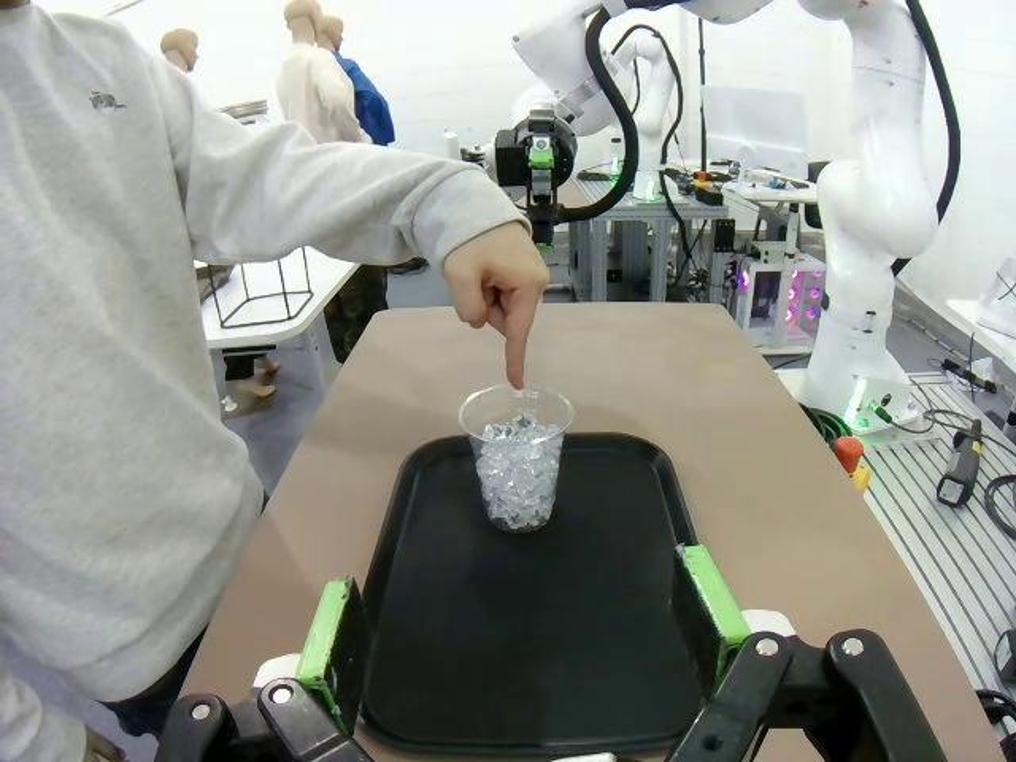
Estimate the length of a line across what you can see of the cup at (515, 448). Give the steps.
Real span ≈ 12.2 cm
Endpoints: (515, 389), (515, 532)
Span in the image = 532 - 389 = 143 px
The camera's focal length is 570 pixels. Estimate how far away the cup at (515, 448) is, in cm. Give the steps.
Depth = focal length × real span / span in the image = 570 × 12.2 / 143 = 48.6 cm
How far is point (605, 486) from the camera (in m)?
0.538
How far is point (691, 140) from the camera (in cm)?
328.9
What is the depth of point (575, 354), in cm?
77.6
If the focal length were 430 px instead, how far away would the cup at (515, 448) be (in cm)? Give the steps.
Depth = focal length × real span / span in the image = 430 × 12.2 / 143 = 36.7 cm
